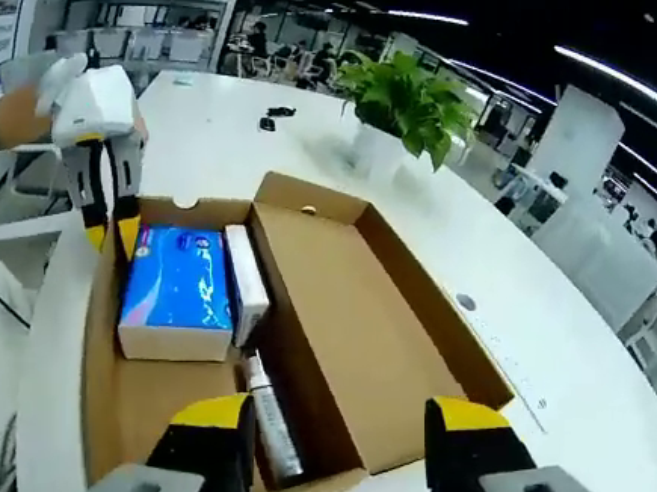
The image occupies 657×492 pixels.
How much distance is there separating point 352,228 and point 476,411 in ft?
1.113

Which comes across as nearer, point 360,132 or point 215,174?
point 215,174

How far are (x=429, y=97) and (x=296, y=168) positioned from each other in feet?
1.153

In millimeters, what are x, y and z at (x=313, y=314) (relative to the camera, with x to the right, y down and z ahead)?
(-12, 55, 252)

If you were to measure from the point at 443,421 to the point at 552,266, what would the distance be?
1.025m

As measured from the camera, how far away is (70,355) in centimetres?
21.4

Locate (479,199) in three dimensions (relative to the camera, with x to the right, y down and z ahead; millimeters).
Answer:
(556, -173, 1076)

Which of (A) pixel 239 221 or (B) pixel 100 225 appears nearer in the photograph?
(B) pixel 100 225

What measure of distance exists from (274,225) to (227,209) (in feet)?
0.192

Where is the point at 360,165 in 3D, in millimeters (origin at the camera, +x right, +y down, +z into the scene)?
(83, -211, 812)

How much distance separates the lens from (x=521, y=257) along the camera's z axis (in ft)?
2.573

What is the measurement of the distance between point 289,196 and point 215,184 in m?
0.243

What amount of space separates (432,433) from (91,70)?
31.4cm

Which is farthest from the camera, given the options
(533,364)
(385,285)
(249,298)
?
(533,364)

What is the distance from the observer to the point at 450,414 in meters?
0.086

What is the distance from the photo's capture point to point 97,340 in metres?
0.184

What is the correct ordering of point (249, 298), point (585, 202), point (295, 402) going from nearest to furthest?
point (295, 402) → point (249, 298) → point (585, 202)

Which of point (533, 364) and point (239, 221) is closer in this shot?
point (239, 221)

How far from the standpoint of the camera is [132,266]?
25.7 cm

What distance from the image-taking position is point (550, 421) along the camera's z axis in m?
0.327

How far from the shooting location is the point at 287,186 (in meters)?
0.358

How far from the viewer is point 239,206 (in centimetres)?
34.1

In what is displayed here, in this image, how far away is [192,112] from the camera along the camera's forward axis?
85.3 centimetres
